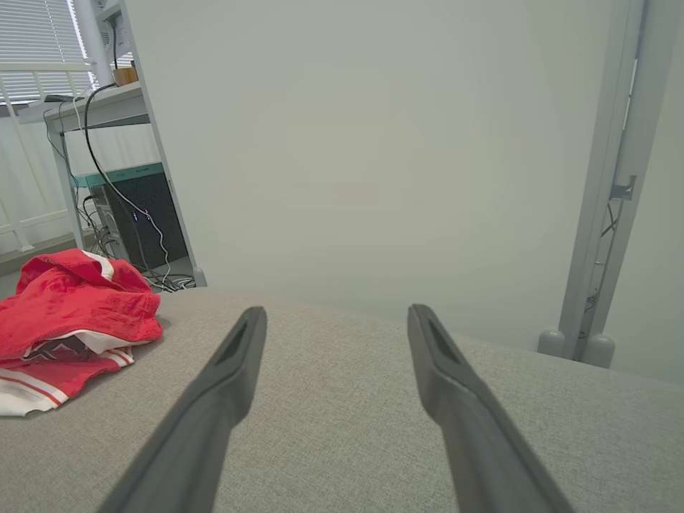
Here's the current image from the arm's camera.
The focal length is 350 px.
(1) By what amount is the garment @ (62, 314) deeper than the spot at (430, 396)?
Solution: About 27.1 cm.
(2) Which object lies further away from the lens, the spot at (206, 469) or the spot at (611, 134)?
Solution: The spot at (611, 134).
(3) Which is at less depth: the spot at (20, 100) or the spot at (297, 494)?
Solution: The spot at (297, 494).
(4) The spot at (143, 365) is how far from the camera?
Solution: About 38.5 cm.
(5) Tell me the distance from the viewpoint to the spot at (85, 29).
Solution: About 115.5 cm.
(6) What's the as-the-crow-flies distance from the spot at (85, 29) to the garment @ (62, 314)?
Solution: About 126.4 cm.
